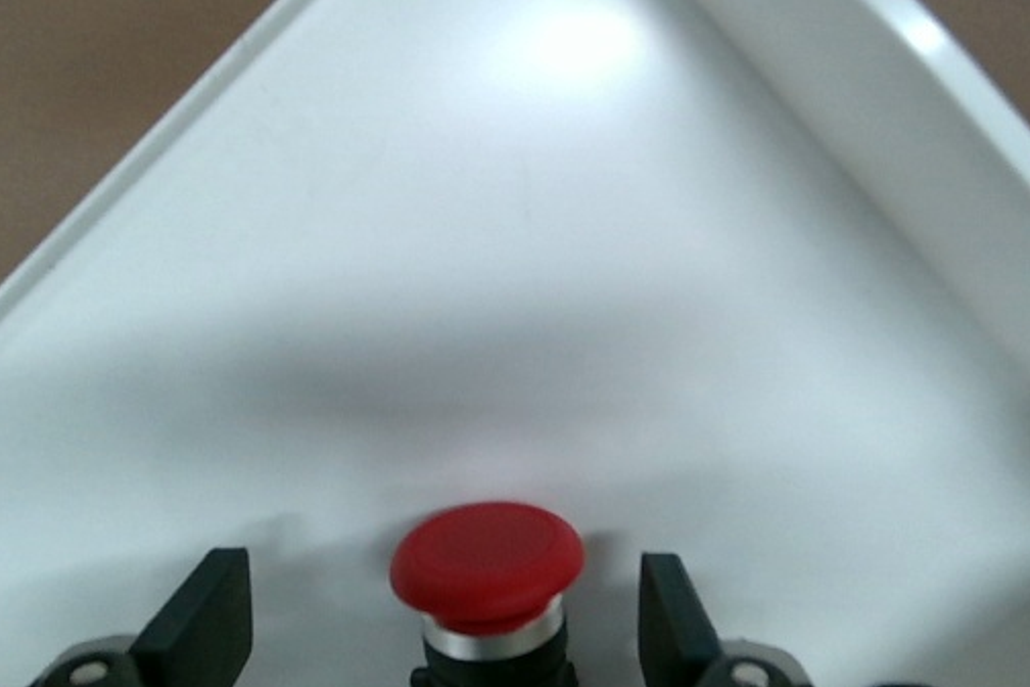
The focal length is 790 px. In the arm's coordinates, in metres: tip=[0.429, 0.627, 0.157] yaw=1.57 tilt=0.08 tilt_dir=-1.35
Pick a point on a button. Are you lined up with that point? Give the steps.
Button: at (485, 575)
Spot straight below the gripper: (451, 583)
Error right in the image: about 0.007 m
Error up in the image: about 0.002 m
Image right, in the arm's axes = (cos(yaw), sin(yaw)) = (cos(1.57), sin(1.57)) = (0.001, 1.000)
Image up, in the arm's axes = (-sin(yaw), cos(yaw)) = (-1.000, 0.001)
Move = error right * image right + error up * image up = 0.007 * (0.001, 1.000) + 0.002 * (-1.000, 0.001) = (-0.002, 0.007) m
Target = tip + move = (0.429, 0.627) + (-0.002, 0.007) = (0.427, 0.634) m
Distance to move = sqrt((-0.002)^2 + 0.007^2) = 0.007 m
Lined up (within 0.02 m)? 0.007 < 0.02, so yes
